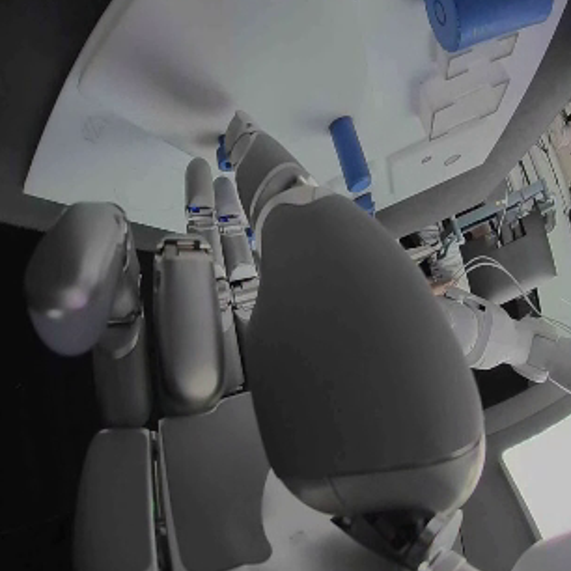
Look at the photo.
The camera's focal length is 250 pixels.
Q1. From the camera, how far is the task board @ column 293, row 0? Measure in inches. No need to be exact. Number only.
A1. 3

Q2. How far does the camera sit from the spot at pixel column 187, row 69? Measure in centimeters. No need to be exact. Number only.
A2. 9

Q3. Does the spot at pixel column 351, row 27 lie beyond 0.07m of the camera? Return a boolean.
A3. true

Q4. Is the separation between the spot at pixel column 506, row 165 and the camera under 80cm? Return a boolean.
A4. true

